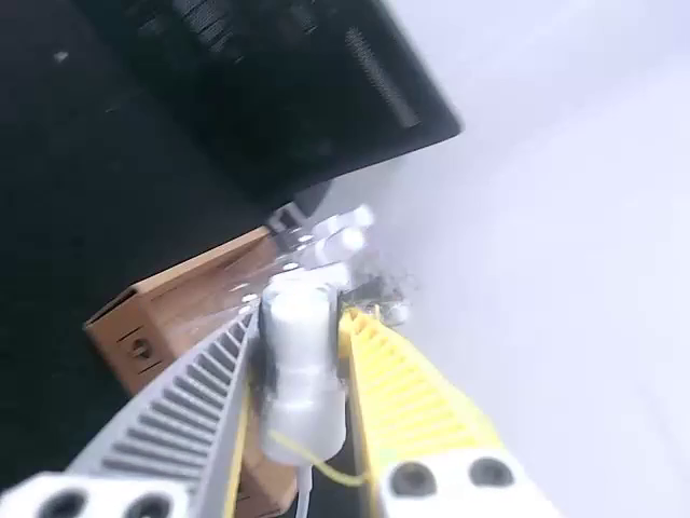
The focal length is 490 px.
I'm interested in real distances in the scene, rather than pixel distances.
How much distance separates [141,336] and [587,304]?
0.82 meters

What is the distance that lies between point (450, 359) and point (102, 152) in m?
0.79

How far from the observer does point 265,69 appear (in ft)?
1.71

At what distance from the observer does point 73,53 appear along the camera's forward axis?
1.416 feet

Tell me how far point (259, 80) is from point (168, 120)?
0.10m

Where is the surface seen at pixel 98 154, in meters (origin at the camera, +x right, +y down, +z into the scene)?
(-0.187, -0.078, 0.391)

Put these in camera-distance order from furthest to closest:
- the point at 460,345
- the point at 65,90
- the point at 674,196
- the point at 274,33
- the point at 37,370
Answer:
the point at 460,345 → the point at 674,196 → the point at 274,33 → the point at 65,90 → the point at 37,370

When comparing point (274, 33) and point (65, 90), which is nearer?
point (65, 90)

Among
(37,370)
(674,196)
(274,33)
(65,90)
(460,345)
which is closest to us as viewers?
(37,370)

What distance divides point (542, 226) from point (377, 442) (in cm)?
90.9

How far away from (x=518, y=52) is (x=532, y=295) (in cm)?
43.1

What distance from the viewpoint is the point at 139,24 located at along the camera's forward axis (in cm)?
50.7

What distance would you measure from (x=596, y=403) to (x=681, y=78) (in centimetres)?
53.9

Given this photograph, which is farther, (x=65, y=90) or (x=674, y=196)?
(x=674, y=196)

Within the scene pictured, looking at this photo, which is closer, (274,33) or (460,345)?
(274,33)

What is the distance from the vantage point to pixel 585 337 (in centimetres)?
87.3

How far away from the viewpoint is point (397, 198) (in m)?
1.00

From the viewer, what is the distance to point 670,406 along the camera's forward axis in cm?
75.0

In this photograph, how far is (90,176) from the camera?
372 millimetres

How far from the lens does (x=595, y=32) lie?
77.2 cm

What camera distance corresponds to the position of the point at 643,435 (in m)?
0.75

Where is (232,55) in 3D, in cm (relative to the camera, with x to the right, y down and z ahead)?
(-10.6, -20.6, 51.5)

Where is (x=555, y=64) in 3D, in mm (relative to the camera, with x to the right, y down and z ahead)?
(365, -310, 809)
